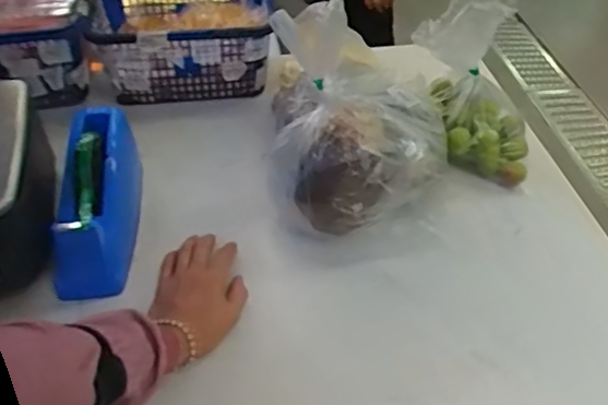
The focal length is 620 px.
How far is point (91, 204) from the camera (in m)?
0.695
